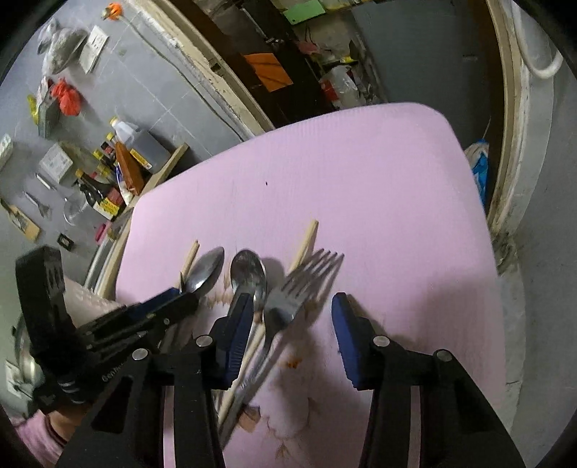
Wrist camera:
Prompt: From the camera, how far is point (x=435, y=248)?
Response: About 0.100 metres.

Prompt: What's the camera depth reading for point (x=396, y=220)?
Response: About 0.121 metres.

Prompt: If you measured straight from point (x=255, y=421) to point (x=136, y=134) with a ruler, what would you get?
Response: About 0.714 metres.

